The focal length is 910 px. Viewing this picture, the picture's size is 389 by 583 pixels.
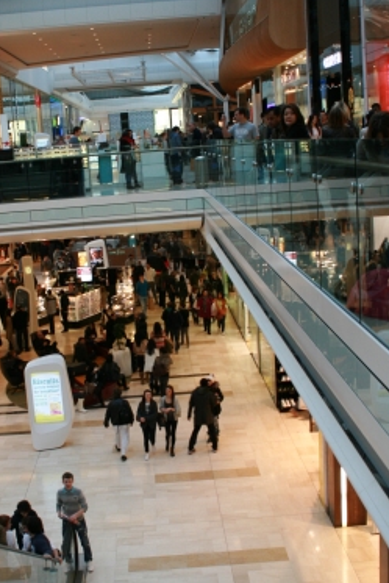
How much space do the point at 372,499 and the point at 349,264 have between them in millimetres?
1589

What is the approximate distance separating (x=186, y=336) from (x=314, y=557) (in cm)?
1280

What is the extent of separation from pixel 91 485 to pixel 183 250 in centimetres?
2014

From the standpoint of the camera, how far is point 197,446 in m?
16.5

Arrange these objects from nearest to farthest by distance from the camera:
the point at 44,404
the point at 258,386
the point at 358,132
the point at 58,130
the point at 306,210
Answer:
the point at 306,210 → the point at 358,132 → the point at 44,404 → the point at 258,386 → the point at 58,130

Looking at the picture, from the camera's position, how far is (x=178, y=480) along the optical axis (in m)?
14.8

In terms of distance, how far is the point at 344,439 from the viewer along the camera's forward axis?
6696 millimetres

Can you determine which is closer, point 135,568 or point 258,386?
point 135,568

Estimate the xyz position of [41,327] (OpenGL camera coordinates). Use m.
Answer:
(-4.61, -1.08, -27.26)

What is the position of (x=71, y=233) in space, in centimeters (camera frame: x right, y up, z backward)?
(-312, 146, -2293)

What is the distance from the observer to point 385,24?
53.3 feet

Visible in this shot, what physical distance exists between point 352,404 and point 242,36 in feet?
72.0

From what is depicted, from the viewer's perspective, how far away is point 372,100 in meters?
17.4

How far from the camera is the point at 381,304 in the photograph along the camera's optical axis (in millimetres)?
5344

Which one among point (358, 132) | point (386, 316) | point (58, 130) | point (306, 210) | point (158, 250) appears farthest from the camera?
point (58, 130)

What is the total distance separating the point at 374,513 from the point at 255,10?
22.1 m

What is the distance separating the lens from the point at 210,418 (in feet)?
51.7

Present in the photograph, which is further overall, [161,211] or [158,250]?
[158,250]

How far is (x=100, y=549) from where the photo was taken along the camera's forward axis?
12.3 m

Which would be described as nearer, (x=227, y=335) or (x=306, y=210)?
(x=306, y=210)

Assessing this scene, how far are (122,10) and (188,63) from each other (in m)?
11.4

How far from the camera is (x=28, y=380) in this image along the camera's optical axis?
1710 cm

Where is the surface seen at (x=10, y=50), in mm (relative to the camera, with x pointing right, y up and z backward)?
(-8339, 10882, -40948)
